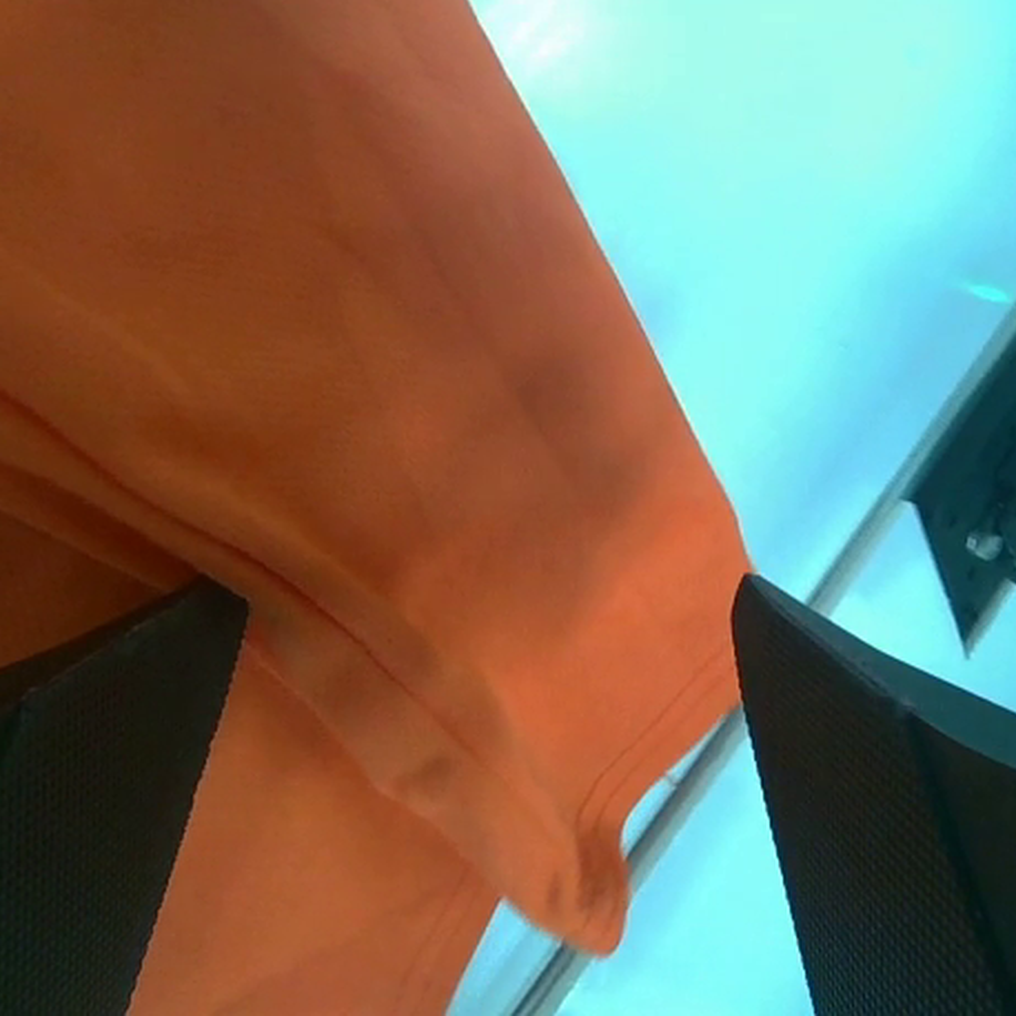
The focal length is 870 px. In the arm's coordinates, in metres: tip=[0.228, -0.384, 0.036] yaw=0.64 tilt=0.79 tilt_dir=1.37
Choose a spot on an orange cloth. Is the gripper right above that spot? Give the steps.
Orange cloth: pixel (205, 267)
Going straight down, the gripper lands at: (431, 557)
Error right in the image ≈ -0.034 m
Error up in the image ≈ 0.054 m
Image right, in the arm's axes = (cos(yaw), sin(yaw)) = (cos(0.64), sin(0.64)) = (0.802, 0.597)
Image up, in the arm's axes = (-sin(yaw), cos(yaw)) = (-0.597, 0.802)
Move = error right × image right + error up × image up = -0.034 × (0.802, 0.597) + 0.054 × (-0.597, 0.802) = (-0.060, 0.023) m
New position = tip + move = (0.228, -0.384) + (-0.060, 0.023) = (0.168, -0.361) m
Distance to move = √((-0.060)² + 0.023²) = 0.064 m
Lined up (within 0.02 m)? 0.064 ≥ 0.02, so no
